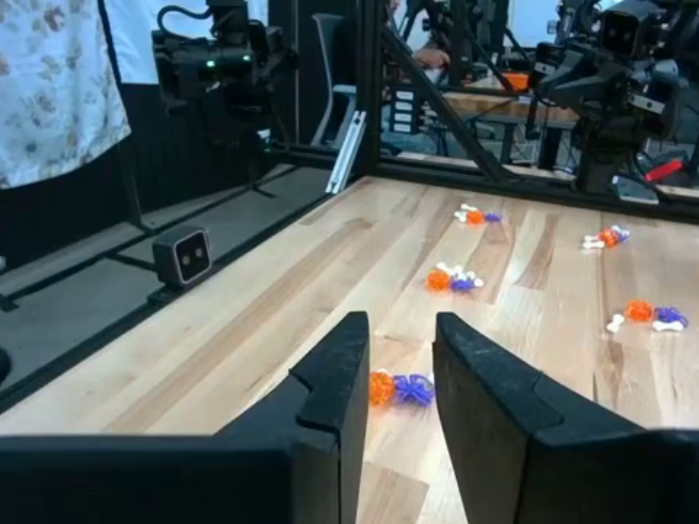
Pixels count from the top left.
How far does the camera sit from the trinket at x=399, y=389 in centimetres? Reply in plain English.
33.5 cm or so.

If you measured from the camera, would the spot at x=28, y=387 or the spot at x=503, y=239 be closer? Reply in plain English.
It looks like the spot at x=28, y=387 is nearer.

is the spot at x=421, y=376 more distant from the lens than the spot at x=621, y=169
No

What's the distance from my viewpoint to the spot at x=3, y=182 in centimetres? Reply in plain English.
Somewhere near 210.0 cm.

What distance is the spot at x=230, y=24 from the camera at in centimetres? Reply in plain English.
The spot at x=230, y=24 sits about 72.6 cm away.

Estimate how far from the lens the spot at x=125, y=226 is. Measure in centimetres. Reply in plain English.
281.4 cm from the camera.

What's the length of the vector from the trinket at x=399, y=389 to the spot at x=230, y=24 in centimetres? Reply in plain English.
I'd say 64.0 cm.

